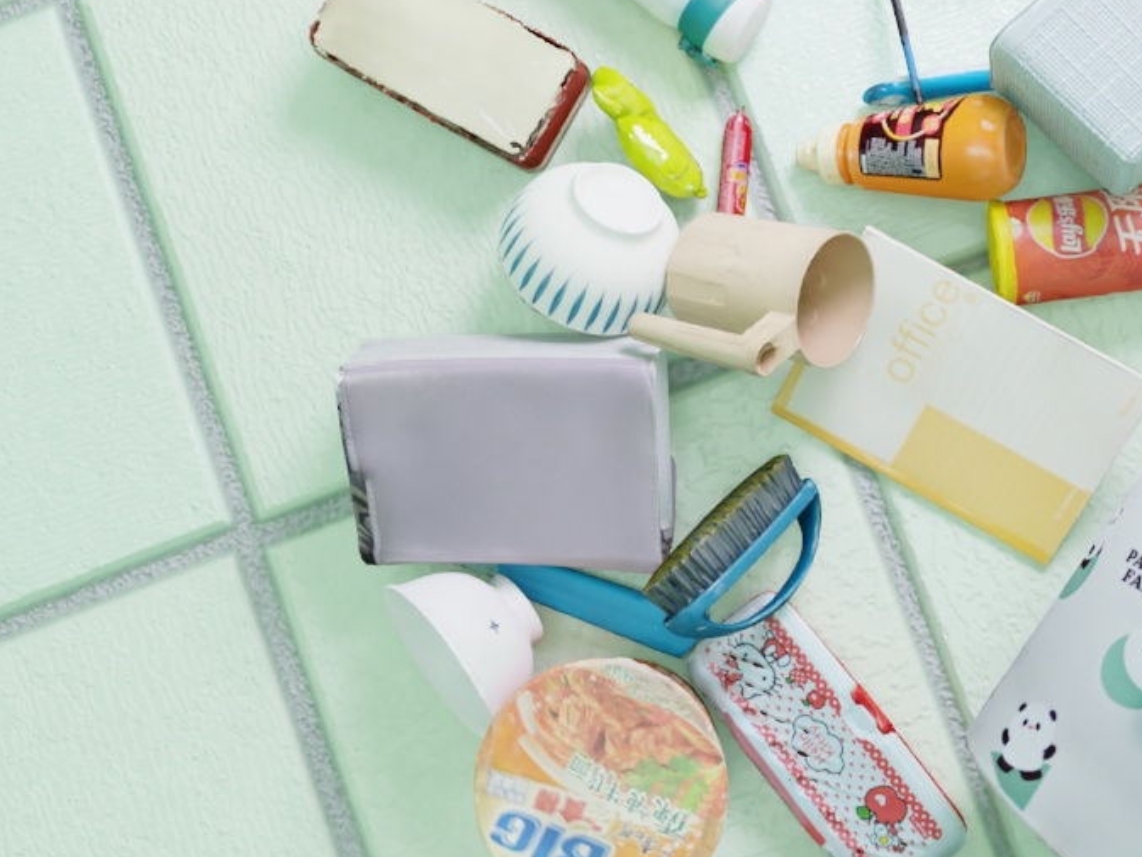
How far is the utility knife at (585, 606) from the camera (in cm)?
101.3
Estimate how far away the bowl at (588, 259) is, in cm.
97.6
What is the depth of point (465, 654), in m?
0.949
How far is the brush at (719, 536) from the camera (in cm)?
96.4
